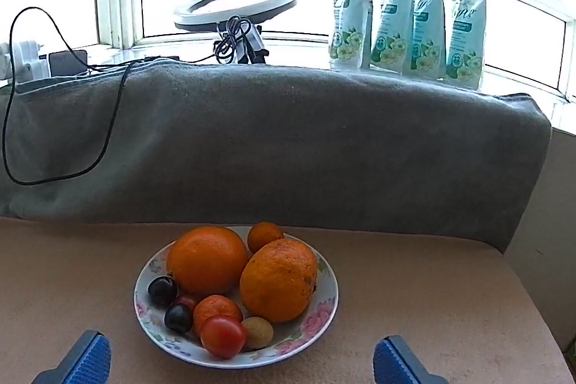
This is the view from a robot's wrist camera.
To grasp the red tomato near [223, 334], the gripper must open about 3.2 cm.
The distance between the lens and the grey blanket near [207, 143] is 33.9 cm.
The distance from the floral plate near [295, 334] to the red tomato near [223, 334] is 6.3 cm.
